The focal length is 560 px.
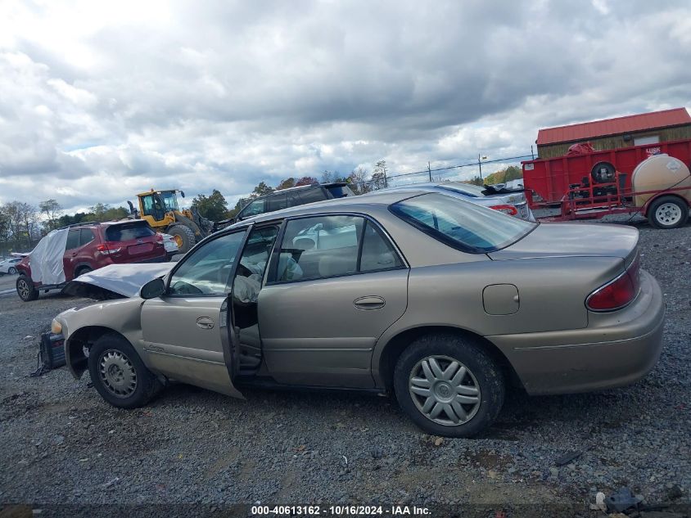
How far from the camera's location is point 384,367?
3.77 meters

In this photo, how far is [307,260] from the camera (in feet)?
13.3

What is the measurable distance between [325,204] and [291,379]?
4.46 feet

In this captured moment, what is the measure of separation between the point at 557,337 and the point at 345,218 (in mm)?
1635

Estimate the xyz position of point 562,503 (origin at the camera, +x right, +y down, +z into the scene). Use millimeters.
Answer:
(1109, 1249, 2837)

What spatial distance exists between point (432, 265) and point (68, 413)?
3.74 metres

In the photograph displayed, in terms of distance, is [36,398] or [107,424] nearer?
[107,424]

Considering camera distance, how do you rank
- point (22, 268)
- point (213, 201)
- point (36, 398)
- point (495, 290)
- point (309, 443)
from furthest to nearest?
point (213, 201) > point (22, 268) > point (36, 398) > point (309, 443) > point (495, 290)

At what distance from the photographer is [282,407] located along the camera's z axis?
461cm

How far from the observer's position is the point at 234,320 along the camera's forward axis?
4156mm

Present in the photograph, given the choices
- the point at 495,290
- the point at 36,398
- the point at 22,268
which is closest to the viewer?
the point at 495,290

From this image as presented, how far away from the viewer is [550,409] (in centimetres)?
390

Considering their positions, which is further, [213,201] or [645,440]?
[213,201]

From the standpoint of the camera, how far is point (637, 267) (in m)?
3.56

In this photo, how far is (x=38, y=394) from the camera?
5771mm

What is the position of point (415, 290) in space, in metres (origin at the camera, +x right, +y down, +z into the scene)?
(0.44, 0.20, 3.50)

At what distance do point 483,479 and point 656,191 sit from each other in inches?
470

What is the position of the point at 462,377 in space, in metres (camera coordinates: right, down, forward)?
(0.73, 0.74, 3.47)

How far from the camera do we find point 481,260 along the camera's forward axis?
3446mm

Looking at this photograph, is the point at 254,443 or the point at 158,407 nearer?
the point at 254,443

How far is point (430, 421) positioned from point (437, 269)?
1.00 m

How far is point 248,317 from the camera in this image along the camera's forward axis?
14.2 feet

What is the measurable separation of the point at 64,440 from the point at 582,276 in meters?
4.11
